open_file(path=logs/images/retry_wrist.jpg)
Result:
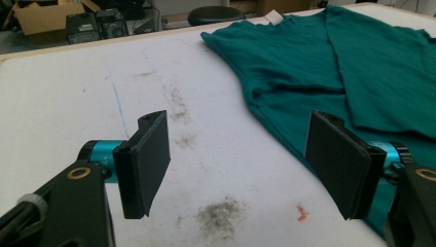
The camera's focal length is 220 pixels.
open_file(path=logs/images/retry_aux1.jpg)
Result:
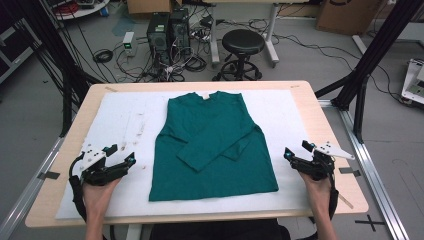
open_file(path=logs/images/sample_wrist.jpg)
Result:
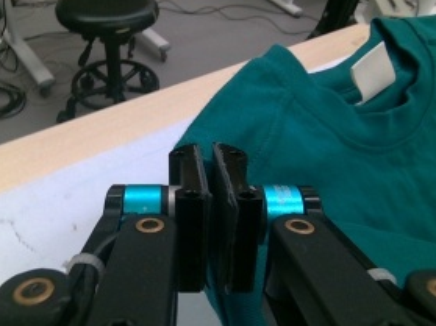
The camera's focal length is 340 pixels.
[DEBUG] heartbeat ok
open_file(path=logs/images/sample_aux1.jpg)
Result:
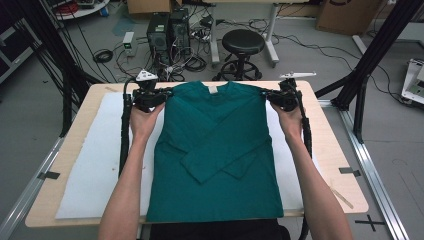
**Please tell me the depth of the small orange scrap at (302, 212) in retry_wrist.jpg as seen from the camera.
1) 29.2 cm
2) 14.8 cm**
2

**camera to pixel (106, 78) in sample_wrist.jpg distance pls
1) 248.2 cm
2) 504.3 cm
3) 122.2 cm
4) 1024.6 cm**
3

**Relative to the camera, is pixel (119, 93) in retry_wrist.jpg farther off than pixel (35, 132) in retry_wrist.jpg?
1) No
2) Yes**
2

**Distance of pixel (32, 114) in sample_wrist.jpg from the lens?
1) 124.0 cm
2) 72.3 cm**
1

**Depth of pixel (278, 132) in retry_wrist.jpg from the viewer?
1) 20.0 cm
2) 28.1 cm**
1

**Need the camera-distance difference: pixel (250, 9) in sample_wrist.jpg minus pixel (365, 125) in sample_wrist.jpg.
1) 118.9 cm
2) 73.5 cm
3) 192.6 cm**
3

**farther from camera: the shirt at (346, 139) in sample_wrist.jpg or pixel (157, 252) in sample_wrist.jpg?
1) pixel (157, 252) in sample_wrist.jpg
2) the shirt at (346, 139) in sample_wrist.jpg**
2

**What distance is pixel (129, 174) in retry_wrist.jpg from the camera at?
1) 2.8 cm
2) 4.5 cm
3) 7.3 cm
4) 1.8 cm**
3

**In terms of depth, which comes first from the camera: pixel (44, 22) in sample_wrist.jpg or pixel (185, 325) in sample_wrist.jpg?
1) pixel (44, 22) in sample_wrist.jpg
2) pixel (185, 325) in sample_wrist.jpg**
2

